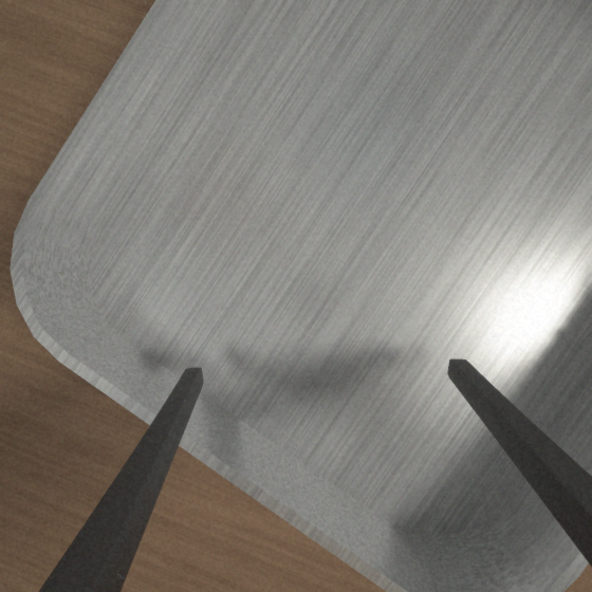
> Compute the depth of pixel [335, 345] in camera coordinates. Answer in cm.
~13 centimetres
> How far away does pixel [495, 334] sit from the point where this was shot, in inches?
~5 inches
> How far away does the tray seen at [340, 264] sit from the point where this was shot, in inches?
~5 inches
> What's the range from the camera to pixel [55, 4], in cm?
~14 centimetres
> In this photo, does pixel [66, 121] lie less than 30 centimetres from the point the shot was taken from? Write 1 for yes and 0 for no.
1
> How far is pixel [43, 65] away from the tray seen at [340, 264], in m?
~0.15 metres
